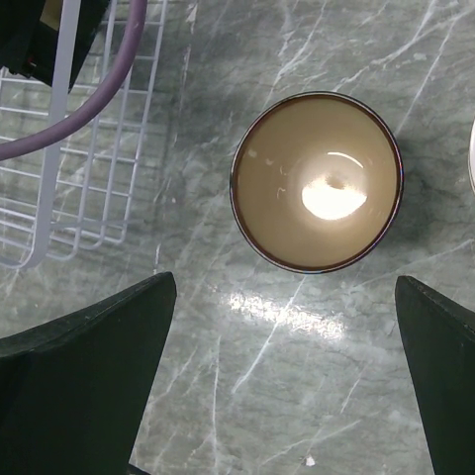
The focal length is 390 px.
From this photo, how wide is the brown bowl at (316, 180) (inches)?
I'd put it at 4 in.
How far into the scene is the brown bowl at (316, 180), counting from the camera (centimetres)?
Looks like 29 cm.
